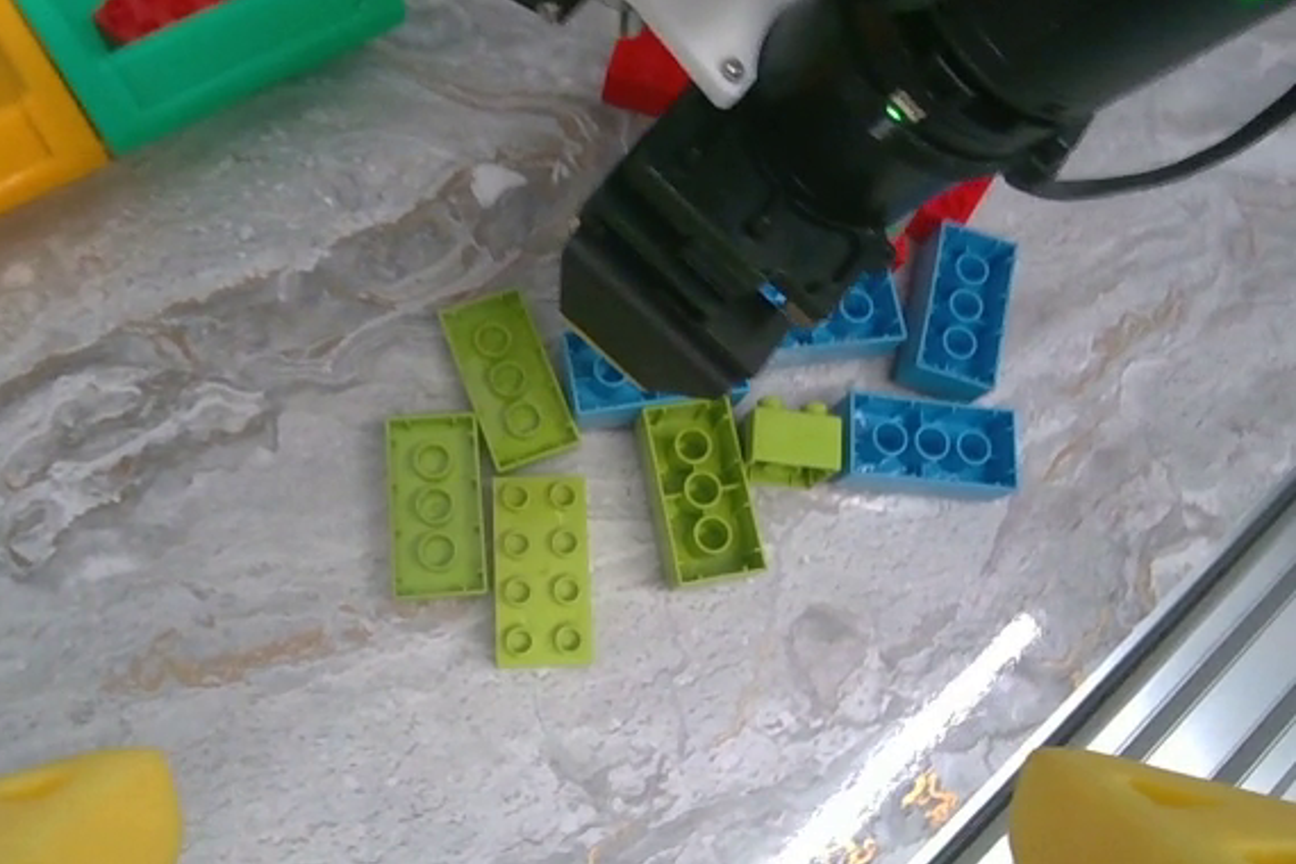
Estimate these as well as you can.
Which way the lime green brick located at column 435, row 464 moves to reach the small light blue lego located at column 949, row 355, left or right in the image: right.
Moving the lime green lego located at column 501, row 355 over to the small light blue lego located at column 949, row 355 requires a horizontal shift in the frame to the right.
